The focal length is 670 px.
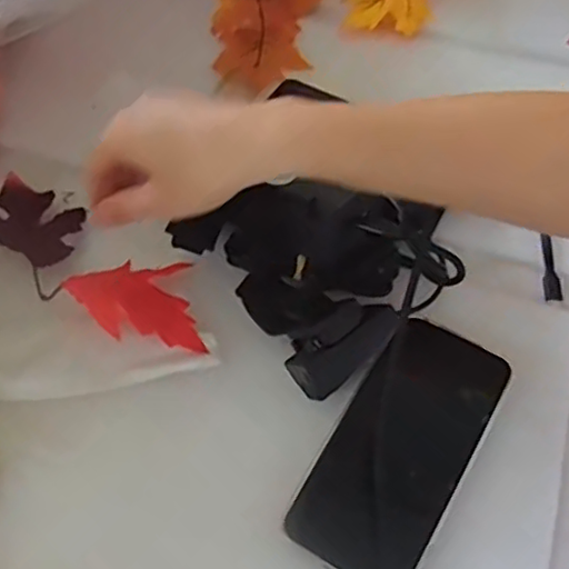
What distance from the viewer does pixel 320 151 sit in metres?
0.344

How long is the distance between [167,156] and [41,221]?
0.539 ft

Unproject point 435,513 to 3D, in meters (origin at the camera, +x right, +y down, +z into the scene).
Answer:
(0.083, 0.127, 0.368)

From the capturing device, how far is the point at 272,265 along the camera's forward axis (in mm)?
447

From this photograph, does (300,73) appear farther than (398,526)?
Yes

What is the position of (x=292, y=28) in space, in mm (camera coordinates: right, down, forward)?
(7, -227, 604)

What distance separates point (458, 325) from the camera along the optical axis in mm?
425

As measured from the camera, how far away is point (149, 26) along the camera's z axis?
0.627 m

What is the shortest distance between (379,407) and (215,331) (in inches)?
4.49

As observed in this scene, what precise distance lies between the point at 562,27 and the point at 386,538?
428 mm

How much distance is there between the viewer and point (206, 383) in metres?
0.403

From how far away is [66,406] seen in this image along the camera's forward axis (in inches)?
15.73

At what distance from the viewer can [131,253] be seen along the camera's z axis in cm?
47.1

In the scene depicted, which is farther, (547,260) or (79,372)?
(547,260)

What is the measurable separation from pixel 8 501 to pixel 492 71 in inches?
19.43

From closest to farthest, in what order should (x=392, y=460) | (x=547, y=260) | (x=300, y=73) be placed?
1. (x=392, y=460)
2. (x=547, y=260)
3. (x=300, y=73)

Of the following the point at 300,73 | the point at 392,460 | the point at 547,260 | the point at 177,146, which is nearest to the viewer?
the point at 177,146

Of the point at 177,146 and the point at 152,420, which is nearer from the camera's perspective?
the point at 177,146

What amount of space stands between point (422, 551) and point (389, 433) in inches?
2.61

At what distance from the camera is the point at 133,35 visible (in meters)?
0.626

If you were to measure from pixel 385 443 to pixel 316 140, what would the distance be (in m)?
0.176

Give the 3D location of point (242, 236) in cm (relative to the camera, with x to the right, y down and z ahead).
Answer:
(-2.8, -3.2, 45.1)

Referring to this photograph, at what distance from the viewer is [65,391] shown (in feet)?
1.325
